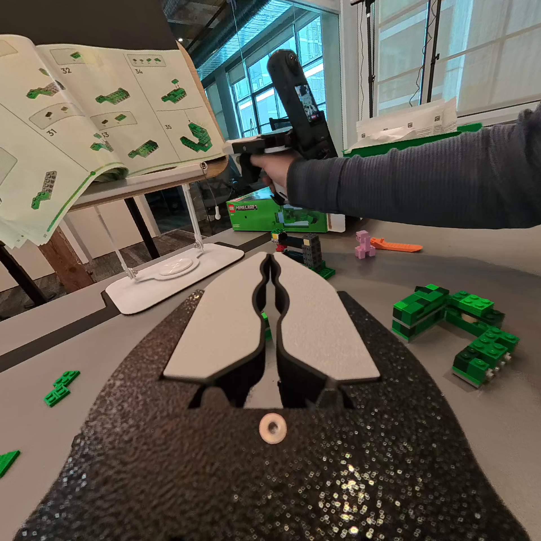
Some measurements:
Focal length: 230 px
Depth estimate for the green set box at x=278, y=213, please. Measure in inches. Around 19.6 inches.
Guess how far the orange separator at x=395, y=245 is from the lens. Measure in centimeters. Around 34.3 centimeters.
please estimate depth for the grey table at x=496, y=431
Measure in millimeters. Around 131 millimeters.
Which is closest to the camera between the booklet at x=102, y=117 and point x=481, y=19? The booklet at x=102, y=117.
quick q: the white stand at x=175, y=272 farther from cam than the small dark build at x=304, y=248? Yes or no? Yes.
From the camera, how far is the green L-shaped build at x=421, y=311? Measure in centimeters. Around 18.6 centimeters.
